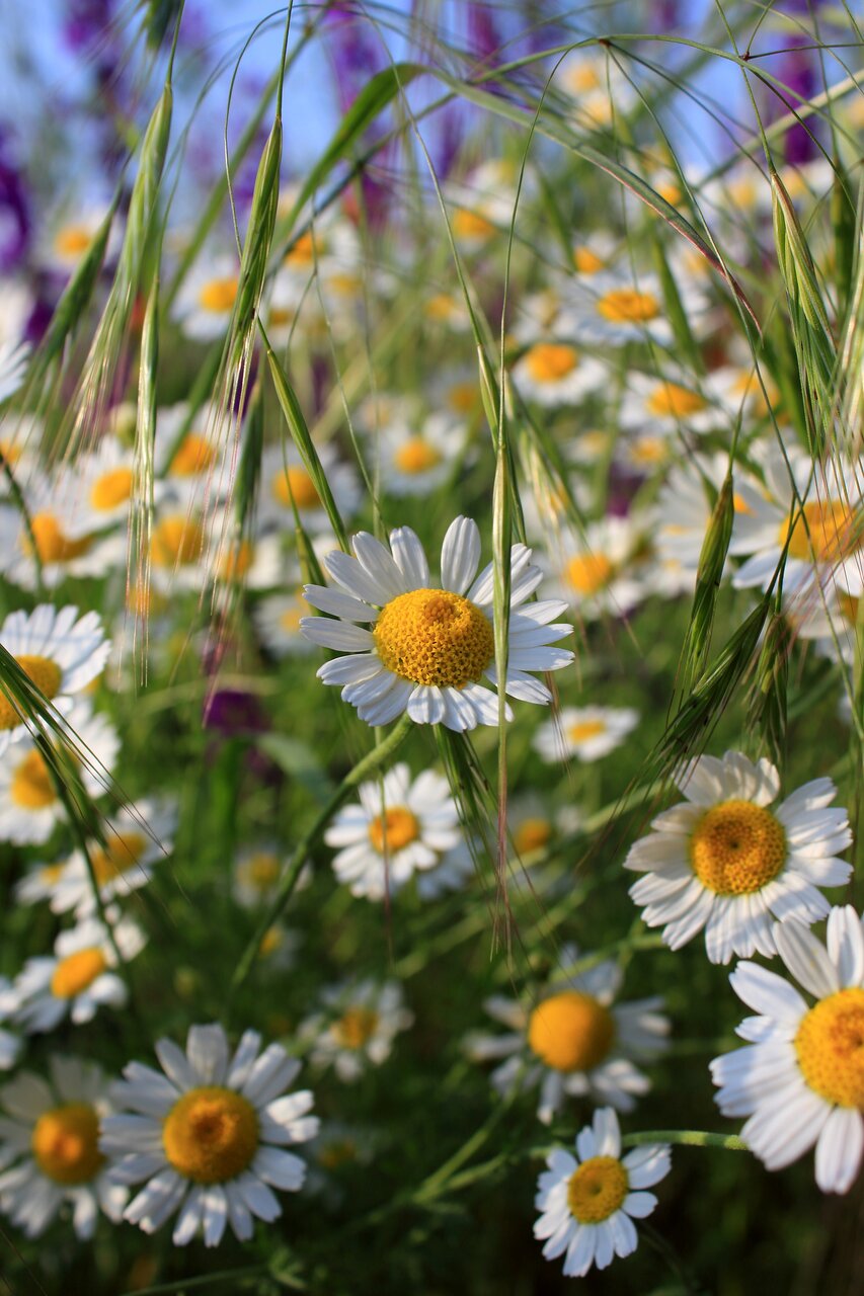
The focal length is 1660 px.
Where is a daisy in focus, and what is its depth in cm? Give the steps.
Pixel: (430, 629)
Opposite edges: (304, 619), (571, 655)
Size in pixels = √((571 − 304)² + (655 − 619)²) = 269 px
Real size ≈ 3.4 cm
Depth = focal length × real size ÷ size in pixels = 1660 × 3.4 ÷ 269 = 21.0 cm
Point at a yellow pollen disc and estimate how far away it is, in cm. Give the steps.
Pixel: (435, 638)
Opposite edges: (375, 625), (494, 653)
Size in pixels = √((494 − 375)² + (653 − 625)²) = 122 px
Real size ≈ 1.5 cm
Depth = focal length × real size ÷ size in pixels = 1660 × 1.5 ÷ 122 = 20.4 cm
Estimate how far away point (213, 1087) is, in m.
0.24
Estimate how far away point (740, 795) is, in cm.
21.8
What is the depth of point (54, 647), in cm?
24.3
